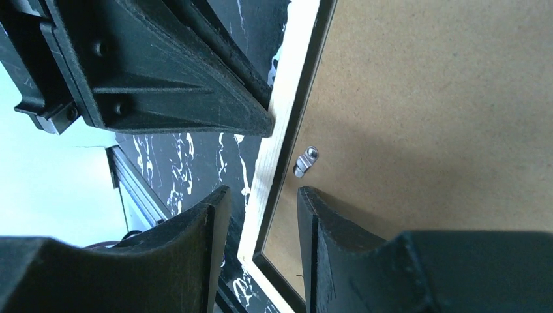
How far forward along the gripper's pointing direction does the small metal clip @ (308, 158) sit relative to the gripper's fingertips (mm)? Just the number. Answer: 11
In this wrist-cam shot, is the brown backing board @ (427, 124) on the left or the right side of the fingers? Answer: right
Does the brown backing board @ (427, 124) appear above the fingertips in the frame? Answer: yes
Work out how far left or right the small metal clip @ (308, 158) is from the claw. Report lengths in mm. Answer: right 24
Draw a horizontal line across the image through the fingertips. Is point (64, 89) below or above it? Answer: above
